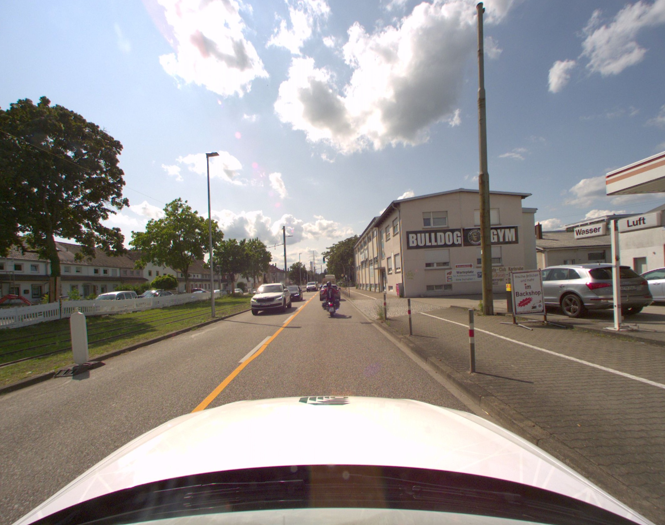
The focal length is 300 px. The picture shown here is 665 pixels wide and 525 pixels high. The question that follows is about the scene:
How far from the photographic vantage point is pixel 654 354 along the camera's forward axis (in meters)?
5.07

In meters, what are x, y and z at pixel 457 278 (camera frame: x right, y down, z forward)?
(9.71, 1.26, 23.80)

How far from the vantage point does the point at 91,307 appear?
58.1 ft

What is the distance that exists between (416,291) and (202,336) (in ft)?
58.0

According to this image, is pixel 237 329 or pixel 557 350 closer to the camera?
pixel 557 350

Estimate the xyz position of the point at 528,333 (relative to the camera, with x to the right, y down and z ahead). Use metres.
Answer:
(4.72, 1.70, 7.41)

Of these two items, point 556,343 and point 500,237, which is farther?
point 500,237

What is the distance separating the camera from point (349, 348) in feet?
22.9

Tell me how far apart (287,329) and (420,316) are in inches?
205

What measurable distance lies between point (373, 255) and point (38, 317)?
31208 mm

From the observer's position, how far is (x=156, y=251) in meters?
28.0

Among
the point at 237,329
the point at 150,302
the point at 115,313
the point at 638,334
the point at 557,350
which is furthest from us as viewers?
the point at 150,302

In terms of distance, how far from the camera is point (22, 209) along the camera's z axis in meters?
15.2

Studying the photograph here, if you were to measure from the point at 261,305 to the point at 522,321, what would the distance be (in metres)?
12.0

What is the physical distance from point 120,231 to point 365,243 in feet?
104

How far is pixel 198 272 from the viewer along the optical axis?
77.0 metres

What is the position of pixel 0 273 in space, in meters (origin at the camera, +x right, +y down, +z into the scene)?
(-33.90, 1.15, 29.30)

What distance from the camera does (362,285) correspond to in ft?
167

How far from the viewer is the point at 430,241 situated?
23.9 metres

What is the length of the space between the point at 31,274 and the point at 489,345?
149 ft

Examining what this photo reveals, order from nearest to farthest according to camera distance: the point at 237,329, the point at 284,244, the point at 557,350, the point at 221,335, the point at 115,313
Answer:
the point at 557,350
the point at 221,335
the point at 237,329
the point at 115,313
the point at 284,244

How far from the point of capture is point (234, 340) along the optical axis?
27.1 feet
